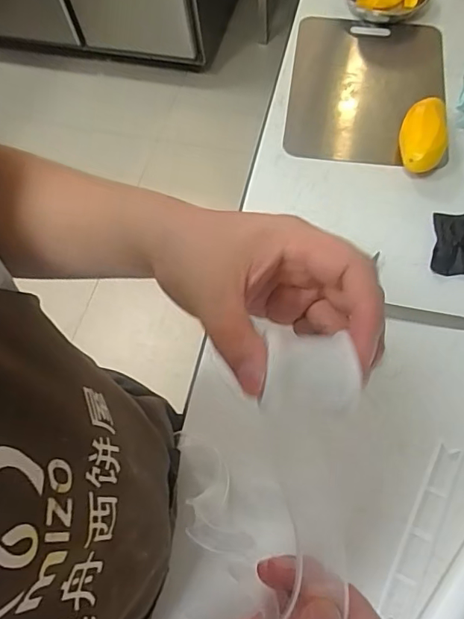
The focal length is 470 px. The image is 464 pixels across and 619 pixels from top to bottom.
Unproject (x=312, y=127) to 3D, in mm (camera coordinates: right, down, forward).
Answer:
(159, -333, 884)

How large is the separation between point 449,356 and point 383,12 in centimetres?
77.2

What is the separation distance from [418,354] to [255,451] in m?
0.273

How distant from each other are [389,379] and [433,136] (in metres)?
0.413

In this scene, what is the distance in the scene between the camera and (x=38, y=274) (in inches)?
14.79

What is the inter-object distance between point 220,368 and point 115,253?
39.1 centimetres

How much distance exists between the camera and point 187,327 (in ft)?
5.300

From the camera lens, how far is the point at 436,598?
50.9 cm

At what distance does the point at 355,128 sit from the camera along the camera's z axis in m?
0.861

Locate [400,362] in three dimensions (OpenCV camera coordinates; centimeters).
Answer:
(24.8, 8.0, 65.0)

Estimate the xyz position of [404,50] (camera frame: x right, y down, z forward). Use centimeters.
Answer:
(36.5, -52.8, 96.6)

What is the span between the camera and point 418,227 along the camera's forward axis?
29.06 inches

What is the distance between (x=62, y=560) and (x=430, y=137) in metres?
0.766

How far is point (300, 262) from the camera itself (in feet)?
0.736

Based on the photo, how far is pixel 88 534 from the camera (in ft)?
0.998

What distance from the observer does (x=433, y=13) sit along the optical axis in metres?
1.026

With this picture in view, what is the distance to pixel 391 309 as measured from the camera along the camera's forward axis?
684 millimetres

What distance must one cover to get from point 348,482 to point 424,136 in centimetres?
56.3
